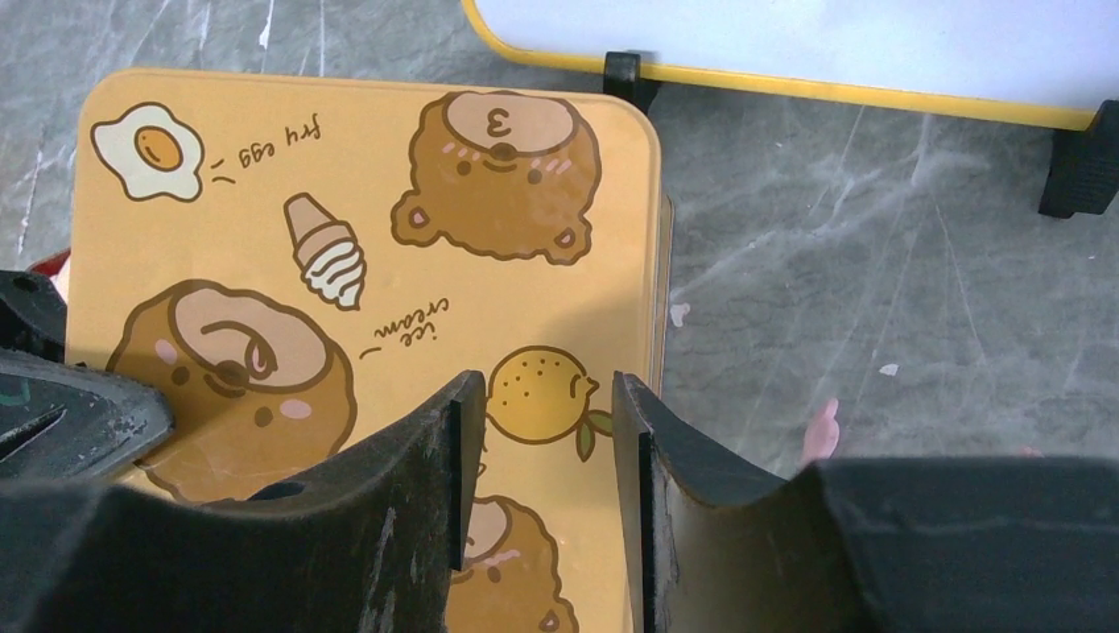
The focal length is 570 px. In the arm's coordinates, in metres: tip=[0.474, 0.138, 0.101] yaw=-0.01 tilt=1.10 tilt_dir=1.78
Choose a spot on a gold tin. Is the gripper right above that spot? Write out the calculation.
Gold tin: at (384, 173)
Spot straight below the gripper: (570, 388)
Gap right in the picture ~ -0.050 m
Gap up in the picture ~ 0.064 m
Picture right, in the arm's axes = (cos(yaw), sin(yaw)) = (cos(-0.01), sin(-0.01)) = (1.000, -0.010)
Picture up, in the arm's axes = (-sin(yaw), cos(yaw)) = (0.010, 1.000)
Move = gap right * picture right + gap up * picture up = -0.050 * (1.000, -0.010) + 0.064 * (0.010, 1.000) = (-0.049, 0.065) m
Target = tip + move = (0.474, 0.138) + (-0.049, 0.065) = (0.425, 0.203) m
Distance to move = sqrt((-0.049)**2 + 0.065**2) = 0.081 m
Lined up (within 0.02 m)? 0.081 >= 0.02, so no
